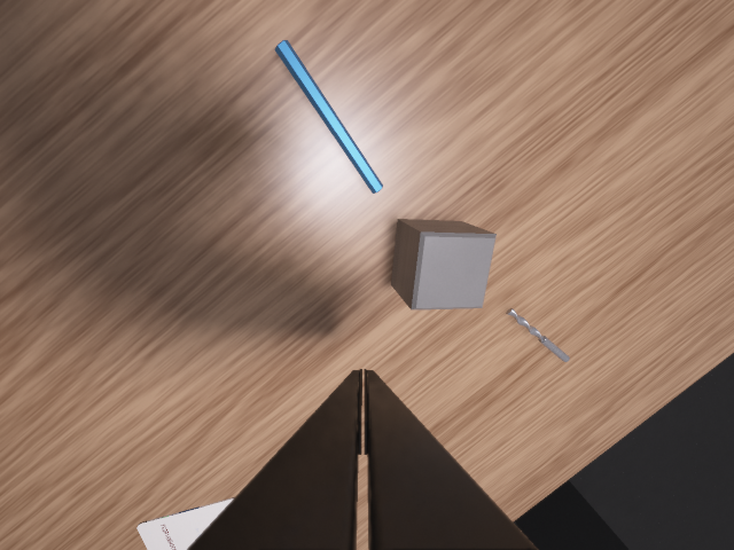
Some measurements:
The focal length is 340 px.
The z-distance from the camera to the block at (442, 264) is 13.3 cm.
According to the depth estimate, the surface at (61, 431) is 15.5 cm from the camera.
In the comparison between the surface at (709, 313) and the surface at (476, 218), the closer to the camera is the surface at (476, 218).
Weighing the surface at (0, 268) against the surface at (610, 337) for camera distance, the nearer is the surface at (0, 268).
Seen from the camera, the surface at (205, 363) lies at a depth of 16.0 cm.
